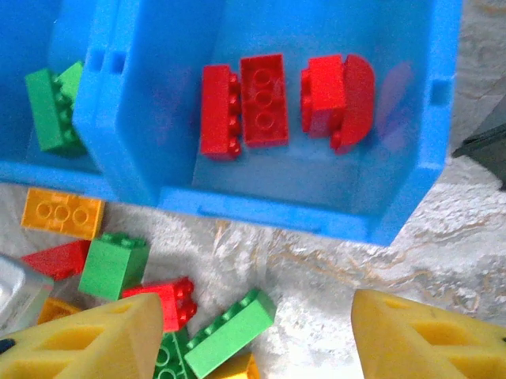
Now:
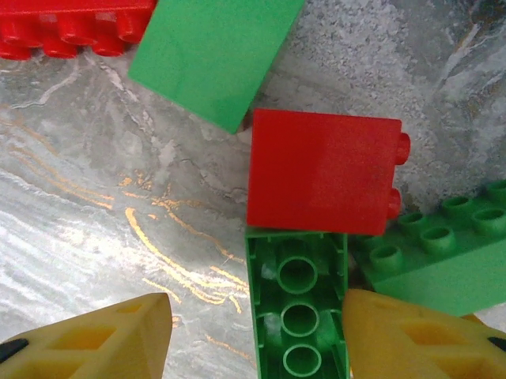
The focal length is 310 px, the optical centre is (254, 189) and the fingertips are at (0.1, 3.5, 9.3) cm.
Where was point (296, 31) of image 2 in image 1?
[150, 247]
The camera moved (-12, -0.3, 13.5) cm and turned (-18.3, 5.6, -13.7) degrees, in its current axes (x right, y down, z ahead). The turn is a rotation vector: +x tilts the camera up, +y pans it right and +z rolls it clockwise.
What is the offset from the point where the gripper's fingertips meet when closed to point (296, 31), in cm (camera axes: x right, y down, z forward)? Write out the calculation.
Match in image 1: (150, 247)
Lens distortion: small
With the camera's turn undone = (150, 247) rotated by (18.3, -5.6, 13.7) degrees = (115, 117)
Shift in x = 115 − 296 = -181 px
Pixels from centre = 115 − 254 = -139 px
Depth = (focal length × move right − pixels from centre × move ahead) ÷ shift = (310 × (-12) − (-139) × 13.5) ÷ (-181) = (-3720 − (-1876.5)) ÷ (-181) = -1843.5 ÷ (-181) = 10.2 cm
Right of the camera = (x − centre x) × depth ÷ focal length = (296 − 254) × 10.2 ÷ 310 = 1.4 cm
Down from the camera = (y − centre y) × depth ÷ focal length = (31 − 189) × 10.2 ÷ 310 = -5.2 cm
From the fingertips = (right, down, depth) − fingertips = (1.4, -5.2, 10.2) − (0.1, 3.5, 9.3) = (1.3, -8.7, 0.9) cm
Is that point where the fingertips would close? no
